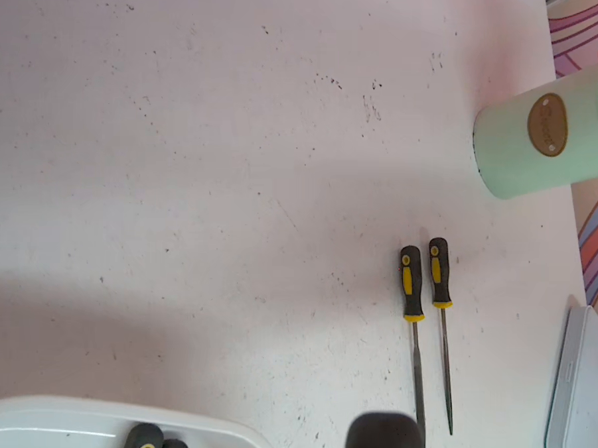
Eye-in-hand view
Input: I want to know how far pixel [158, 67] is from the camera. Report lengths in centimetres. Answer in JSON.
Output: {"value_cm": 29.2}
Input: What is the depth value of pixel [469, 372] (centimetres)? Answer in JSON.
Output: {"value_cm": 41.4}
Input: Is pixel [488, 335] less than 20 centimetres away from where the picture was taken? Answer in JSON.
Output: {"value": false}
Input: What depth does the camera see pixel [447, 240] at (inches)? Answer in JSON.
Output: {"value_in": 16.7}
